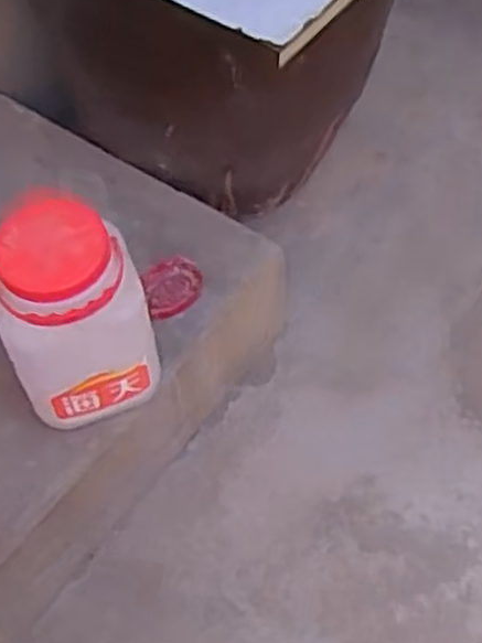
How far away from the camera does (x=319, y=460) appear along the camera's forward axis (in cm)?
146.3

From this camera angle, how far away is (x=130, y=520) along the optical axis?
141.0 cm

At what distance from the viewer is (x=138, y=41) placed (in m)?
1.29

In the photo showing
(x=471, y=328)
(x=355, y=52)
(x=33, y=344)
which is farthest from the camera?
(x=471, y=328)

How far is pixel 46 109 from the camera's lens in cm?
156.6

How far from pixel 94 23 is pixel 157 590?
88.4 cm

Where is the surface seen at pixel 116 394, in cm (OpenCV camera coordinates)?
(-17.4, 10.1, 119.5)

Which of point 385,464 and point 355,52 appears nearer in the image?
point 355,52

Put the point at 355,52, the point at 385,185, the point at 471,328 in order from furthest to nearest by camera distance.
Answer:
the point at 385,185
the point at 471,328
the point at 355,52

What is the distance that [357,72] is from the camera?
1.32 m

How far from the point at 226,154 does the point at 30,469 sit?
606 mm

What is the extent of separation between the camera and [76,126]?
5.043 feet

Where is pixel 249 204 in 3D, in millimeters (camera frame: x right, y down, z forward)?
(17, -224, 1641)

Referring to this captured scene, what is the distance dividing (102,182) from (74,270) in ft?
1.52

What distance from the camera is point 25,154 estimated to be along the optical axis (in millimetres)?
1537

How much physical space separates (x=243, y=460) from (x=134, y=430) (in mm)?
244

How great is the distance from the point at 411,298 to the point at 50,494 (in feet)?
2.67

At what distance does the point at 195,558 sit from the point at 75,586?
0.633 feet

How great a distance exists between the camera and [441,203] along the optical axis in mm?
1770

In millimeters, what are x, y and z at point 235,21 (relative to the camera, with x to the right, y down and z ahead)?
(-7, -355, 1011)

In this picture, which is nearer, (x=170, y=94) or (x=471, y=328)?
(x=170, y=94)

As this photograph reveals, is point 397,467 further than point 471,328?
No

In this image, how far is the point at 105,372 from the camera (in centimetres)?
114.1
